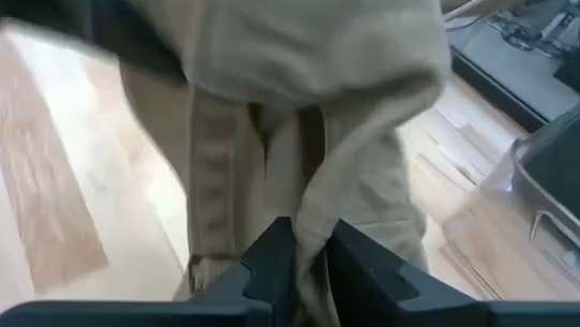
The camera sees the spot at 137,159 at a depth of 30.0 centimetres.
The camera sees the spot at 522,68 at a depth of 241.5 centimetres.
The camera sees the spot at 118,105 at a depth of 33.2 centimetres.
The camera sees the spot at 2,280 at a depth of 21.9 centimetres.
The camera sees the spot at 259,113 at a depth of 11.3 centimetres.
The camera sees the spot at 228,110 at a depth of 11.1 centimetres.
